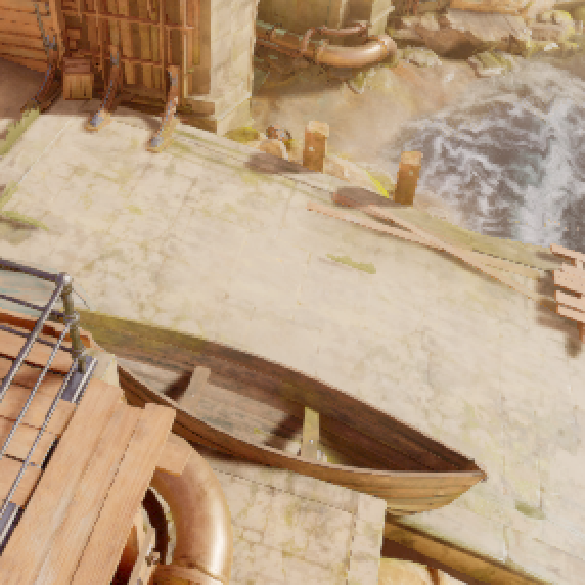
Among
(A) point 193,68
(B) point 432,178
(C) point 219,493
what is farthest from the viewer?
(B) point 432,178

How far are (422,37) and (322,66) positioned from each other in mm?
3417

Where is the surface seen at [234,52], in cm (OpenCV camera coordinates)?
(-122, -501, 1294)

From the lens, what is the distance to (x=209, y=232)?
1110cm

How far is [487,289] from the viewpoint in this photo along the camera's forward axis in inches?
478

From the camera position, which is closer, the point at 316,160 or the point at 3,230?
the point at 3,230

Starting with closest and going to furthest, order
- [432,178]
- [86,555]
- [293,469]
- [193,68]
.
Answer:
[86,555] → [293,469] → [193,68] → [432,178]

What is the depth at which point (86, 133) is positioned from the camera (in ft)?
38.3

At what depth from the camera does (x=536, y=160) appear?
697 inches

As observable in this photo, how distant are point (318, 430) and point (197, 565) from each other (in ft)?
11.1

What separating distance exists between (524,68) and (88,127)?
13.7 metres

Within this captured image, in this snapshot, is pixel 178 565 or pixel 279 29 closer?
pixel 178 565

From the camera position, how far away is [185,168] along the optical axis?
1179 cm

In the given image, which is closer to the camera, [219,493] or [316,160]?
[219,493]

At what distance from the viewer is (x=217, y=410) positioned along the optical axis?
916 centimetres

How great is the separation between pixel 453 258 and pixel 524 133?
7.62m

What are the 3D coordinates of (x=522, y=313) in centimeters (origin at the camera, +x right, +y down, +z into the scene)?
(381, 24, 1201)

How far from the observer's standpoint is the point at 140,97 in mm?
12535

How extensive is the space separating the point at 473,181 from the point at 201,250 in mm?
8704

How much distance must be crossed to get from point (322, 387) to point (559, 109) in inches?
532

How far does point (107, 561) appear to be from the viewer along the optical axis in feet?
12.1

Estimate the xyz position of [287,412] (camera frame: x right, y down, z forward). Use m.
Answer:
(-0.14, 1.55, 9.39)

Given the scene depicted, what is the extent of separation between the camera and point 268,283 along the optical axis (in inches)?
426
